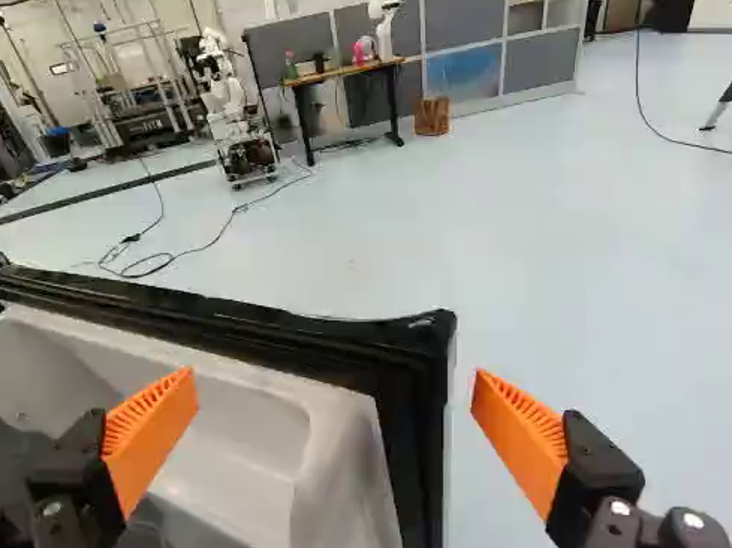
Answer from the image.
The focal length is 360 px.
[request] Which is farther out, the door at column 419, row 370 or pixel column 107, row 0? Return JSON.
[reply] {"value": "pixel column 107, row 0"}
[request] Say whether pixel column 252, row 270 sits closer to the lens than pixel column 418, row 142 does. Return JSON.
[reply] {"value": true}
[request] Tell me which of pixel column 723, row 198 and pixel column 21, row 409 sits nearer to the lens. Return JSON.
[reply] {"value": "pixel column 21, row 409"}
[request] Can you tell me whether pixel column 539, row 172 or pixel column 144, row 108 is closer to the camera? Return JSON.
[reply] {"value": "pixel column 539, row 172"}
[request] Length of the straight line joining pixel column 144, row 108 and the door at column 419, row 370? [m] Return JSON.
[reply] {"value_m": 6.66}
